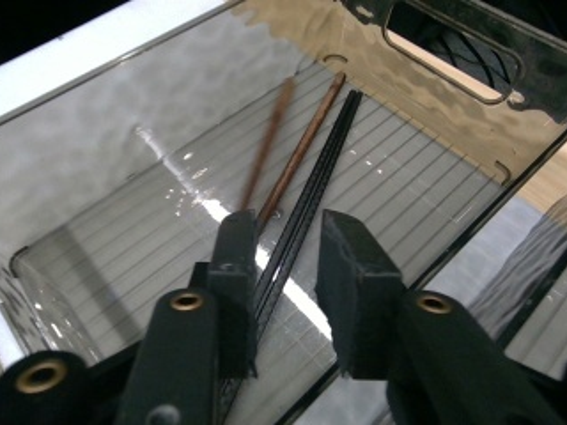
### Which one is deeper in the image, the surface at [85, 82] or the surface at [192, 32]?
The surface at [192, 32].

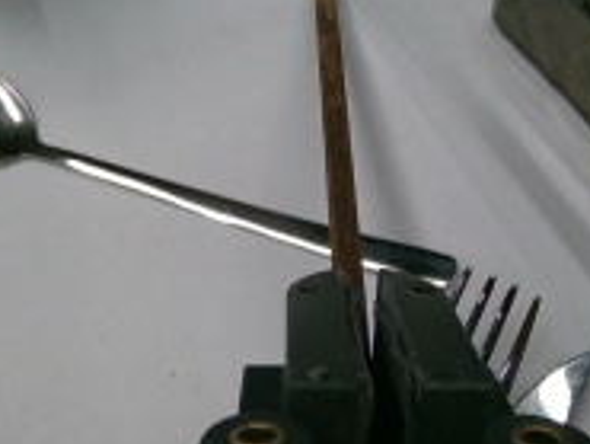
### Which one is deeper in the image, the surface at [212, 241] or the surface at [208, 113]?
The surface at [208, 113].

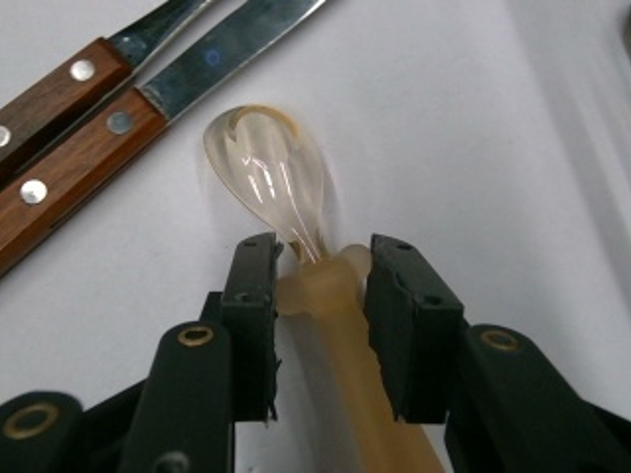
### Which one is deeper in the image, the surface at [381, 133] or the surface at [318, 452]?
The surface at [381, 133].

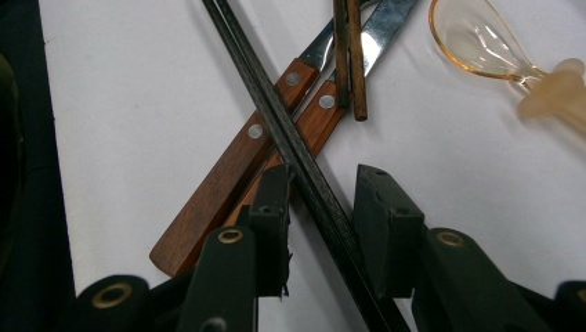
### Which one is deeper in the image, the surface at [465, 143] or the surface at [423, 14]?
The surface at [423, 14].

